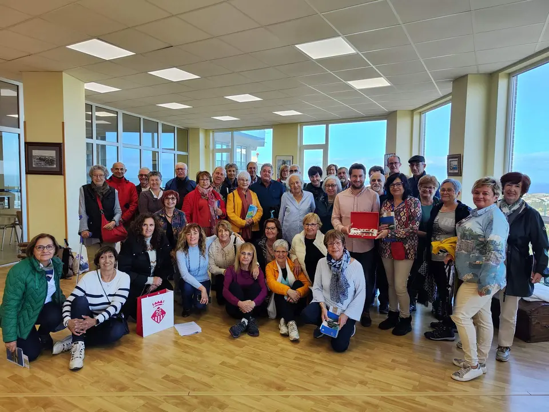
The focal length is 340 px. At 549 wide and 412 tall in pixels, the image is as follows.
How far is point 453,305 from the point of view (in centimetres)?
306

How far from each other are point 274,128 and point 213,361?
30.7ft

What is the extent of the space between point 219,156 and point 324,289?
1037 centimetres

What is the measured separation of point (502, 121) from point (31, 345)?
22.2ft

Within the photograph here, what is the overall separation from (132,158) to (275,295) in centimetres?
818

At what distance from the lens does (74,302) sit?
9.29ft

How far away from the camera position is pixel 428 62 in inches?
204

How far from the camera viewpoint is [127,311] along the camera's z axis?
347cm

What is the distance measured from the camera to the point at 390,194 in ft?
11.6

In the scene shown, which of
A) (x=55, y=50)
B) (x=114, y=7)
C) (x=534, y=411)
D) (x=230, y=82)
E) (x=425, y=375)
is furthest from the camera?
(x=230, y=82)

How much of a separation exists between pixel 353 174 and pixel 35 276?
2.91 meters

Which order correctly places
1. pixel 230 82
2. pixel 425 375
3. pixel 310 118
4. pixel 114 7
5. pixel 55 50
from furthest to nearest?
pixel 310 118, pixel 230 82, pixel 55 50, pixel 114 7, pixel 425 375

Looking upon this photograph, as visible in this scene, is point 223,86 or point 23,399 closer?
point 23,399

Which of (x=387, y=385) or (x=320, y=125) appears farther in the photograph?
(x=320, y=125)

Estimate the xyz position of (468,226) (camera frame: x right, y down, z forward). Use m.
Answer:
(1.45, 0.15, 2.54)

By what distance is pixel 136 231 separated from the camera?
3541 millimetres

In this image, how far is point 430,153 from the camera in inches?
331

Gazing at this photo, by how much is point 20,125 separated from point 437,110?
8821mm

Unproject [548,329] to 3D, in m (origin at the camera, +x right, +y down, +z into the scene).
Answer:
(2.59, 1.17, 3.21)

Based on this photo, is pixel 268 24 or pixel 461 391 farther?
pixel 268 24

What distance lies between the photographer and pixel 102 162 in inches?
359

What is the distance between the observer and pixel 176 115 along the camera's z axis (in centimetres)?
998

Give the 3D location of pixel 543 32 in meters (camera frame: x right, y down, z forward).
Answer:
(3.19, -2.06, 4.02)
